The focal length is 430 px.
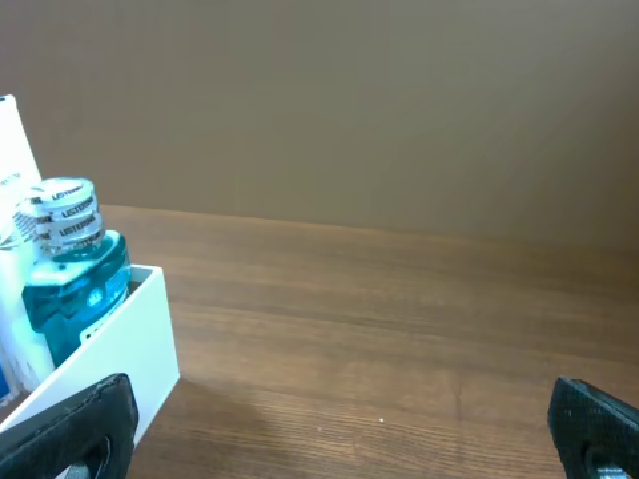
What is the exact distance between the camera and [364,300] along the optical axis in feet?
1.52

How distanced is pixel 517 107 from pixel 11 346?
54.9cm

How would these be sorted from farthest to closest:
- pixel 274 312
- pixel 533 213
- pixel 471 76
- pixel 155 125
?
pixel 155 125, pixel 533 213, pixel 471 76, pixel 274 312

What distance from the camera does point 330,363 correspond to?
1.229 ft

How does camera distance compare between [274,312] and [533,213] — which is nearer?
[274,312]

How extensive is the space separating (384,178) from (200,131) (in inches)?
10.30

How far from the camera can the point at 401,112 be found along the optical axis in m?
0.55

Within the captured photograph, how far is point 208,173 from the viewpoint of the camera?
0.64m

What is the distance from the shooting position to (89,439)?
8.1 centimetres

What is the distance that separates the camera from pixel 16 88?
0.63 metres

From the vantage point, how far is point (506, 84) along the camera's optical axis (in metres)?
0.51

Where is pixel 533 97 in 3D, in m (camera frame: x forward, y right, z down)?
(0.511, 0.264, -0.175)

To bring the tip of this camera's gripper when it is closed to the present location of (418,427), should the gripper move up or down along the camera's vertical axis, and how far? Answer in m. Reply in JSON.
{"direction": "down", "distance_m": 0.105}

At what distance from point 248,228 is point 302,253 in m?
0.11

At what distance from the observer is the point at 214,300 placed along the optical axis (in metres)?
0.46

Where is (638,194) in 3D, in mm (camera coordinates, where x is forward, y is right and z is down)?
(540, 426, -60)

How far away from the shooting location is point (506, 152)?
0.55 meters

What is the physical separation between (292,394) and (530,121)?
1.428 feet

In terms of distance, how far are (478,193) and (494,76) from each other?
15.3 cm

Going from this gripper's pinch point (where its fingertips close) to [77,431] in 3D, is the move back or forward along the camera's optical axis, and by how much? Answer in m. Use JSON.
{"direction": "back", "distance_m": 0.017}

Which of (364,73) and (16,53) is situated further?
(16,53)

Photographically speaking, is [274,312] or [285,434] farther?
[274,312]

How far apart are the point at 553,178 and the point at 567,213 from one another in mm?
57

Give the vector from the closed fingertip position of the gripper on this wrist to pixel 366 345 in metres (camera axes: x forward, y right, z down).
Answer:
(0.302, 0.037, 0.063)

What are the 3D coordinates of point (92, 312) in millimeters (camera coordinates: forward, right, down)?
(254, -128, 41)

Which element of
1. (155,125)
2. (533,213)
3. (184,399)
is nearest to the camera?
(184,399)

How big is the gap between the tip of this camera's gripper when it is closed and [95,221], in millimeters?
214
